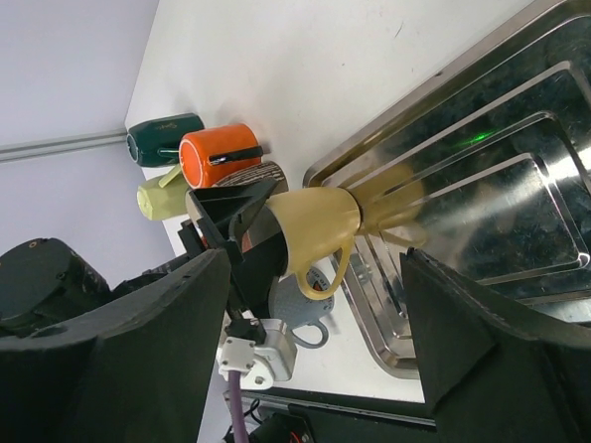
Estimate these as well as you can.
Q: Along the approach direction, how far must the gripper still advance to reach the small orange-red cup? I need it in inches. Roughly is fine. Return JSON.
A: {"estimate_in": 12}
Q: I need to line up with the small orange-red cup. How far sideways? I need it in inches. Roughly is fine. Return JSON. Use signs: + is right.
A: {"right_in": -6}
